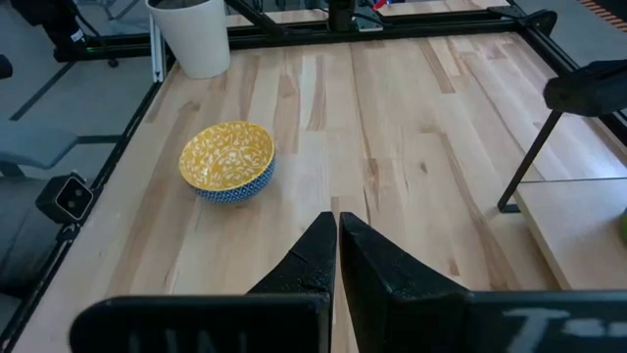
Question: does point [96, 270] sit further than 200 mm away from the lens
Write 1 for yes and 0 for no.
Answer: 1

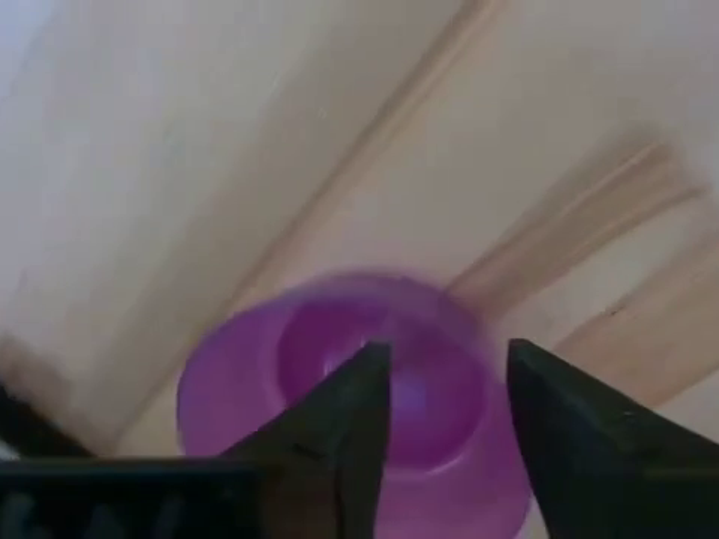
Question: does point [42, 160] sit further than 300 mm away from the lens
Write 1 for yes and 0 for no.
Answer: 0

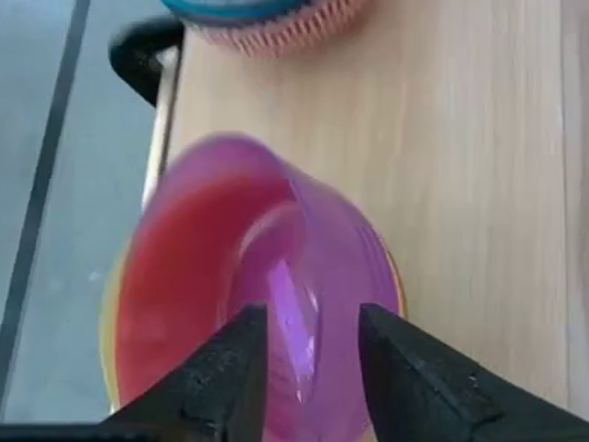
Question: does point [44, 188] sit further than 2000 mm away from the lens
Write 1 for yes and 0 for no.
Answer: 0

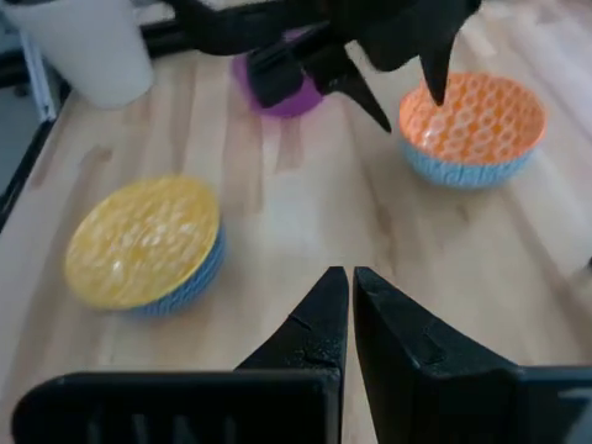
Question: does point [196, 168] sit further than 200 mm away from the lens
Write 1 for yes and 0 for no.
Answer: 1

